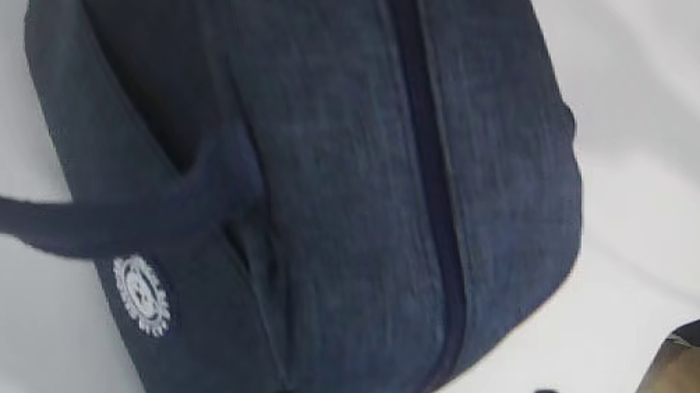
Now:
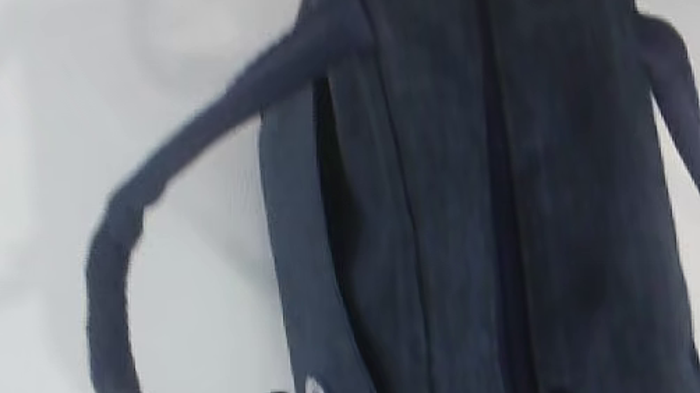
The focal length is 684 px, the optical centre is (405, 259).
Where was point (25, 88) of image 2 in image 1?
out of view
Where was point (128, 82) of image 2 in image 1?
out of view
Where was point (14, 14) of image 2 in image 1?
out of view
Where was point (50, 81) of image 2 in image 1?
out of view
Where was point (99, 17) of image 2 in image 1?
out of view
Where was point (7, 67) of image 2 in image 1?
out of view
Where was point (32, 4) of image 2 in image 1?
out of view
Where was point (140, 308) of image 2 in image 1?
out of view
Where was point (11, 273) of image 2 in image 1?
out of view
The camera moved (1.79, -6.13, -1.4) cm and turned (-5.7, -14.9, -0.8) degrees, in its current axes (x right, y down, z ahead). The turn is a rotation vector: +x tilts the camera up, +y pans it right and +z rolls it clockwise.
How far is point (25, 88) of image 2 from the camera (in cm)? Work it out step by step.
Same point in image 1: out of view, so can't triangulate
Estimated depth ~ 36.4 cm
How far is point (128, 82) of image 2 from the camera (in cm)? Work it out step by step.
Same point in image 1: out of view, so can't triangulate
Estimated depth ~ 37.0 cm
